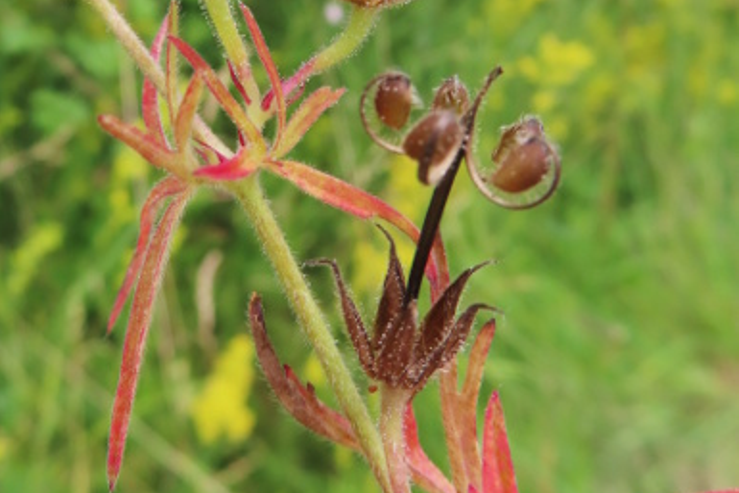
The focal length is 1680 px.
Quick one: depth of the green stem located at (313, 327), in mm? Close to 99 millimetres.
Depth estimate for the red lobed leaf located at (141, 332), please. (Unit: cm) 9.7 centimetres.
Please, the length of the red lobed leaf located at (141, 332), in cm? Approximately 1.7 centimetres.
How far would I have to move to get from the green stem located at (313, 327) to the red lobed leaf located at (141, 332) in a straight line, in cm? Just about 1.0 centimetres.
